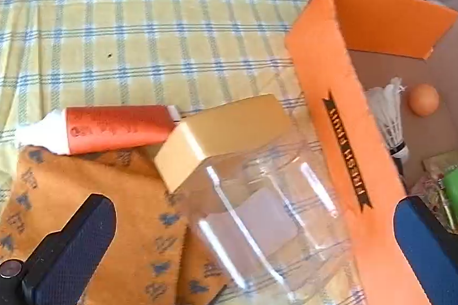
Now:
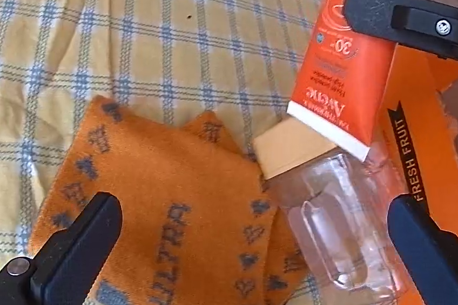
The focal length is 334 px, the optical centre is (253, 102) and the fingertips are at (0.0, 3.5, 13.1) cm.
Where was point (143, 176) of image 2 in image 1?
[63, 203]
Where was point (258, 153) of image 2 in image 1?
[160, 170]
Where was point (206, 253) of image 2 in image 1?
[117, 263]
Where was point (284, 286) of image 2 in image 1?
[206, 290]
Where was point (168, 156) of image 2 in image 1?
[80, 184]
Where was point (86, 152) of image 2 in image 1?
[22, 189]
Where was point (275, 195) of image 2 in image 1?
[184, 206]
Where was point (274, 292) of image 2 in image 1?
[195, 295]
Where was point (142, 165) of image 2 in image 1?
[61, 194]
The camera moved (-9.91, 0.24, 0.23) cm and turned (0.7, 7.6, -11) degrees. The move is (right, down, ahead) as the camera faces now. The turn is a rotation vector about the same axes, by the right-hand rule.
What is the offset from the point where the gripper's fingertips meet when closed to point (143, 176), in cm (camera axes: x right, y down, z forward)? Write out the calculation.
Match in image 1: (63, 203)
Lens distortion: too large to triangulate
Depth ≈ 16.0 cm
Right of the camera ≈ -5.6 cm
Down from the camera ≈ 3.8 cm
Offset = (right, down, depth) − fingertips = (-5.6, 3.8, 16.0) − (0.0, 3.5, 13.1) = (-5.6, 0.3, 2.9) cm
If I closed now, would that point be between the fingertips? no
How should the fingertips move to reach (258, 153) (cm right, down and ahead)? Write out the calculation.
Match in image 1: (160, 170)
Lens distortion: small
Without the rotation = (160, 170) rotated by (-0.7, -7.6, 11) degrees = (98, 153)
Disparity in x = 98 − 258 = -160 px
Pixels from centre = 98 − 253 = -155 px
Depth = (focal length × move right − pixels from centre × move ahead) ÷ disparity = (334 × (-9.91) − (-155) × 0.23) ÷ (-160) = (-3309.94 − (-35.65)) ÷ (-160) = -3274.29 ÷ (-160) = 20.5 cm
Right of the camera = (x − centre x) × depth ÷ focal length = (258 − 253) × 20.5 ÷ 334 = 0.3 cm
Down from the camera = (y − centre y) × depth ÷ focal length = (153 − 102) × 20.5 ÷ 334 = 3.1 cm
Offset = (right, down, depth) − fingertips = (0.3, 3.1, 20.5) − (0.0, 3.5, 13.1) = (0.3, -0.4, 7.4) cm
If I closed now, would that point be between the fingertips? no
